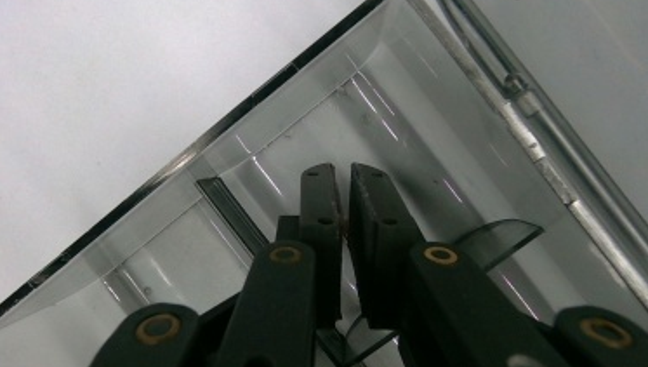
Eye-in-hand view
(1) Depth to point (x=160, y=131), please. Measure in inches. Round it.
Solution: 5 in.
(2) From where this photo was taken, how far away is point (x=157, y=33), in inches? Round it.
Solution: 5 in.
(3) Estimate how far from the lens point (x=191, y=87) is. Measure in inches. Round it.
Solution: 5 in.
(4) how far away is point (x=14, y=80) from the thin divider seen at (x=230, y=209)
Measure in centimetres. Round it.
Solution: 8 cm.
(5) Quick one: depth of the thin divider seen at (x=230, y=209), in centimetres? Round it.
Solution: 12 cm.
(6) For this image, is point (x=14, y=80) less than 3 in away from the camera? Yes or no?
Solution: No.
